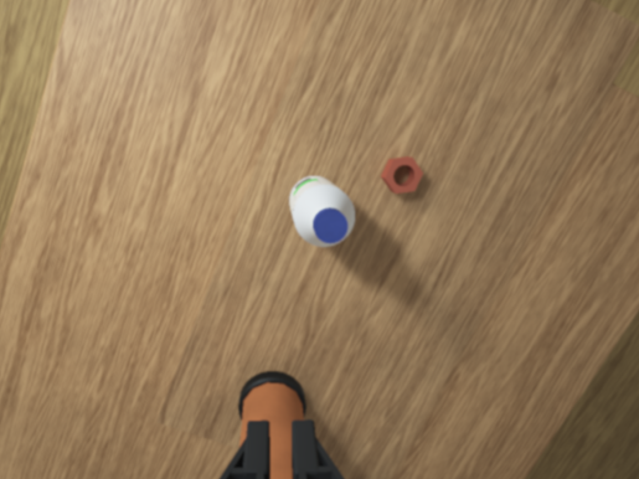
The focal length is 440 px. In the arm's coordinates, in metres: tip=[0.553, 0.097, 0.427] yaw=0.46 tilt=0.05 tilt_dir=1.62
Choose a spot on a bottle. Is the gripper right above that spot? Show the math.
Bottle: at (321, 211)
Going straight down, the gripper lands at: (272, 210)
Gap right in the picture ~ 0.043 m
Gap up in the picture ~ 0.024 m
Picture right, in the arm's axes = (cos(yaw), sin(yaw)) = (cos(0.46), sin(0.46)) = (0.896, 0.444)
Picture up, in the arm's axes = (-sin(yaw), cos(yaw)) = (-0.444, 0.896)
Move = gap right * picture right + gap up * picture up = 0.043 * (0.896, 0.444) + 0.024 * (-0.444, 0.896) = (0.028, 0.041) m
Goal = tip + move = (0.553, 0.097) + (0.028, 0.041) = (0.581, 0.138) m
Distance to move = sqrt(0.028**2 + 0.041**2) = 0.050 m
Lined up (within 0.02 m)? 0.050 >= 0.02, so no
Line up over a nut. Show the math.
Nut: at (411, 179)
Going straight down, the gripper lands at: (272, 210)
Gap right in the picture ~ 0.162 m
Gap up in the picture ~ 0.038 m
Picture right, in the arm's axes = (cos(yaw), sin(yaw)) = (cos(0.46), sin(0.46)) = (0.896, 0.444)
Picture up, in the arm's axes = (-sin(yaw), cos(yaw)) = (-0.444, 0.896)
Move = gap right * picture right + gap up * picture up = 0.162 * (0.896, 0.444) + 0.038 * (-0.444, 0.896) = (0.128, 0.106) m
Goal = tip + move = (0.553, 0.097) + (0.128, 0.106) = (0.681, 0.203) m
Distance to move = sqrt(0.128**2 + 0.106**2) = 0.166 m
Already lined up (within 0.02 m)? 0.166 >= 0.02, so no
